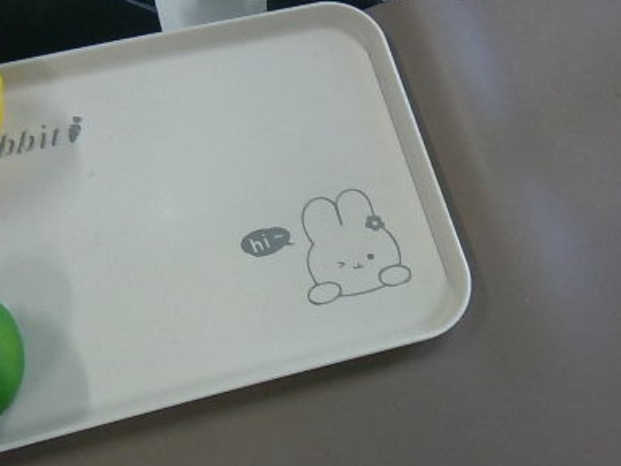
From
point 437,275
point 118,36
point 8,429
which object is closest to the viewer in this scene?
point 8,429

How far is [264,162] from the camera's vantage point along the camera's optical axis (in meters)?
0.446

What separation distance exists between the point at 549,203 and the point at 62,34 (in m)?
0.314

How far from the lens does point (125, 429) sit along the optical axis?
0.385 metres

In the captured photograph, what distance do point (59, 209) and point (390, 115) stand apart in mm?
202

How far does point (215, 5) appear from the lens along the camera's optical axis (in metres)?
0.566

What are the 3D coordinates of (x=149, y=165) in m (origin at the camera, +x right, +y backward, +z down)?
(-0.094, -0.442, -0.039)

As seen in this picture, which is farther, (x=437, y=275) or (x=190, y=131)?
(x=190, y=131)

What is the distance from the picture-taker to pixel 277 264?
1.384 feet

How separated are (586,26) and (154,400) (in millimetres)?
356

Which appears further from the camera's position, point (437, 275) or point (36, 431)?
point (437, 275)

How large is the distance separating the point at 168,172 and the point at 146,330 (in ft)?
0.313

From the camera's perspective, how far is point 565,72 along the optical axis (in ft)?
1.568

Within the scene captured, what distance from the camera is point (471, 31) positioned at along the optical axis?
0.487 meters

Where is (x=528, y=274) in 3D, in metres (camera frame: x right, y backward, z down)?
(0.124, -0.425, 0.024)

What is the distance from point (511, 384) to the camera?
40.1 centimetres

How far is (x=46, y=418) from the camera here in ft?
1.258

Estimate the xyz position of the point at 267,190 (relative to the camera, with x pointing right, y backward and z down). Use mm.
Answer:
(-25, -439, -25)

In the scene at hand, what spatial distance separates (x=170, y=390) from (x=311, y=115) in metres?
0.183

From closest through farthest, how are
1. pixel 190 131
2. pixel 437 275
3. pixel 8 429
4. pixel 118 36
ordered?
pixel 8 429 → pixel 437 275 → pixel 190 131 → pixel 118 36

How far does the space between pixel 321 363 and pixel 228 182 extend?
0.396 ft

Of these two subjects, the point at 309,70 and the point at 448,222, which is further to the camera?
the point at 309,70

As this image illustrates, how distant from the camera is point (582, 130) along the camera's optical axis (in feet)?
1.517
